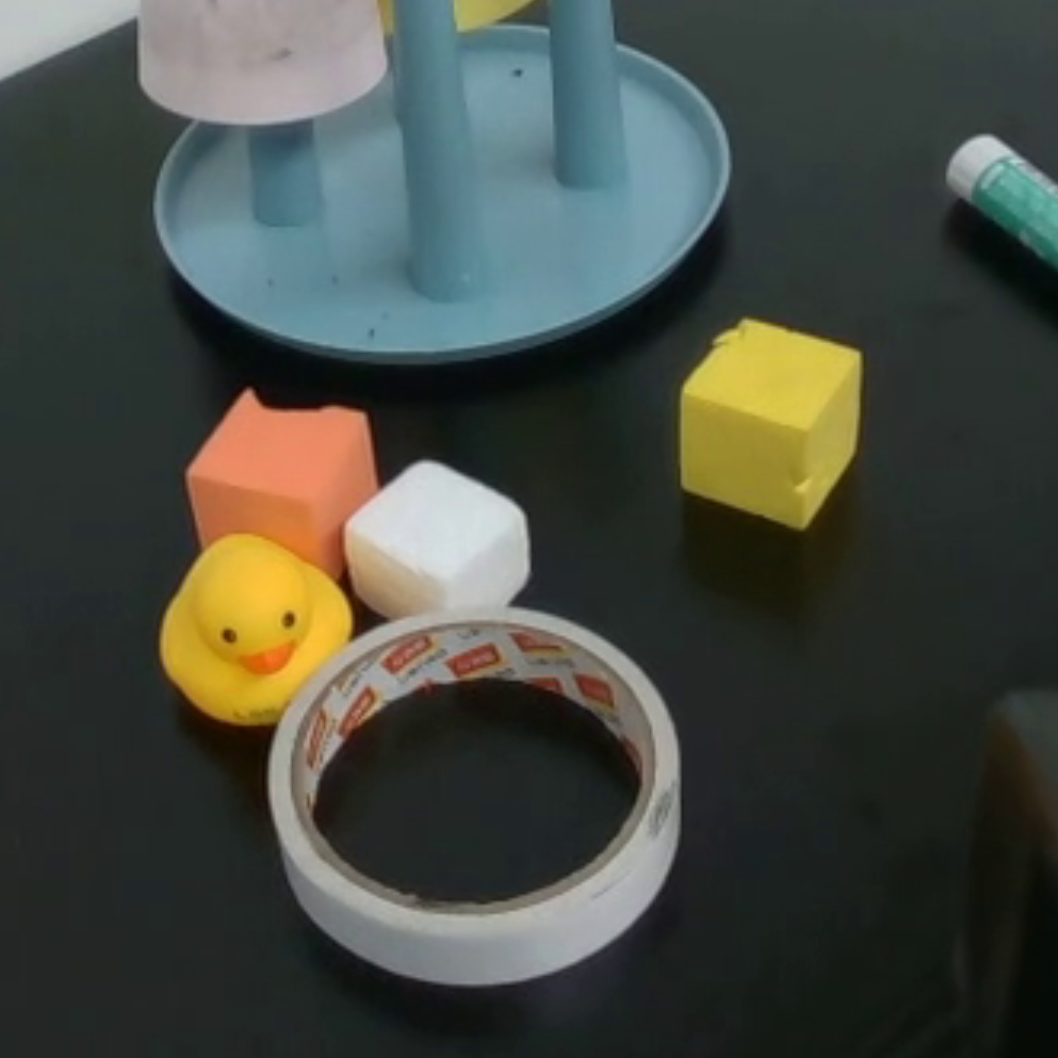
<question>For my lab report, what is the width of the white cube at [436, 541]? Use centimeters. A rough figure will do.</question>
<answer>Around 5 centimeters</answer>
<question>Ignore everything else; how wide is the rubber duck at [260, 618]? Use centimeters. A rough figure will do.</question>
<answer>Around 4 centimeters</answer>
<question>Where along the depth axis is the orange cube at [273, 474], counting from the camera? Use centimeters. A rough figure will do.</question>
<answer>Around 50 centimeters</answer>
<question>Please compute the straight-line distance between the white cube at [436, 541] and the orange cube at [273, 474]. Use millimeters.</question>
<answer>Around 47 millimeters</answer>
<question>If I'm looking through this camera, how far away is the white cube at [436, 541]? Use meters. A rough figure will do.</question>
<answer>Around 0.48 meters</answer>
